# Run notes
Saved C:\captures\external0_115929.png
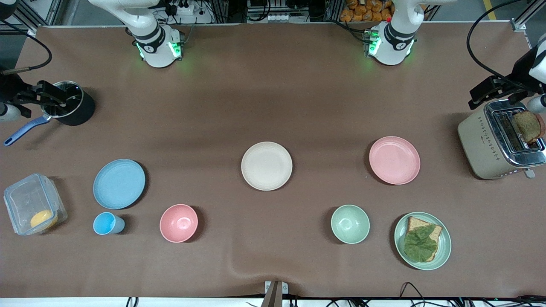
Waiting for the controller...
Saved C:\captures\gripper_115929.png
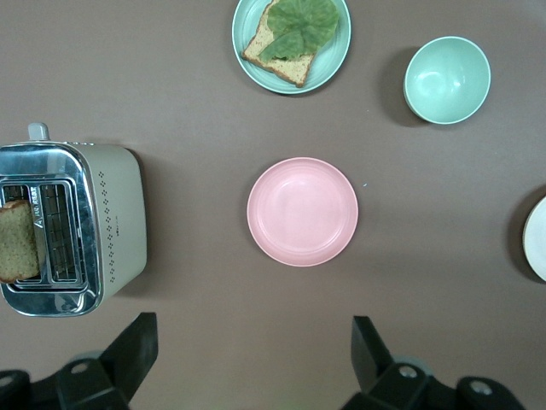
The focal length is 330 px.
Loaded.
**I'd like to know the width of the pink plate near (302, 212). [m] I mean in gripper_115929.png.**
Close to 0.200 m.

